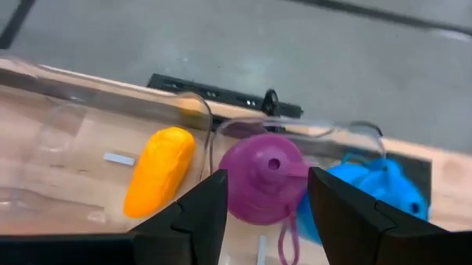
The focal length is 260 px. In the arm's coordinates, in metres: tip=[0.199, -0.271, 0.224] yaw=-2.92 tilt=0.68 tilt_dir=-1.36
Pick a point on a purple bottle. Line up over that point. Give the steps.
Purple bottle: at (264, 179)
Spot straight below the gripper: (267, 190)
Error right in the picture ≈ -0.002 m
Error up in the picture ≈ 0.007 m
Picture right, in the arm's axes = (cos(yaw), sin(yaw)) = (cos(-2.92), sin(-2.92)) = (-0.976, -0.220)
Picture up, in the arm's axes = (-sin(yaw), cos(yaw)) = (0.220, -0.976)
Move = error right × picture right + error up × picture up = -0.002 × (-0.976, -0.220) + 0.007 × (0.220, -0.976) = (0.003, -0.006) m
Target = tip + move = (0.199, -0.271) + (0.003, -0.006) = (0.202, -0.277) m
Length of the move = √(0.003² + (-0.006)²) = 0.007 m
Lined up before the move (within 0.02 m)? 0.007 < 0.02, so yes
